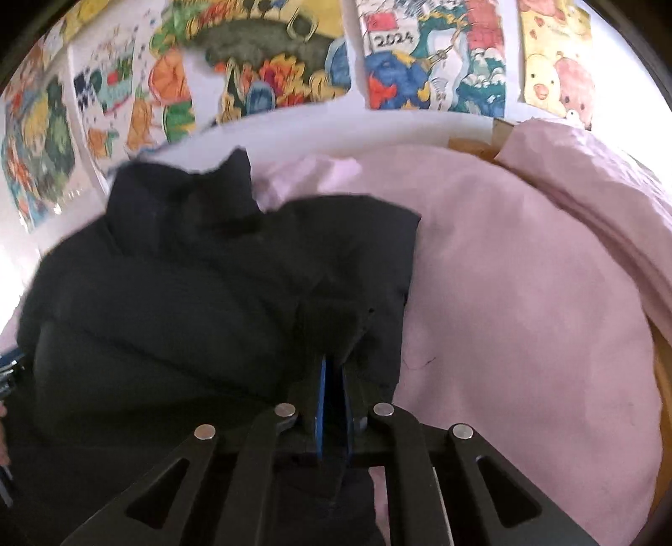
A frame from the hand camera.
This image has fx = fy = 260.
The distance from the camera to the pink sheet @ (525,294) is 11.3 cm.
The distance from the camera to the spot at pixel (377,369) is 12.2 cm.
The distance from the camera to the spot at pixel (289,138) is 36.4 cm.
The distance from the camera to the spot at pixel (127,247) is 21.9 cm.
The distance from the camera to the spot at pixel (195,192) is 23.9 cm.
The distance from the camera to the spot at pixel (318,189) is 27.3 cm.
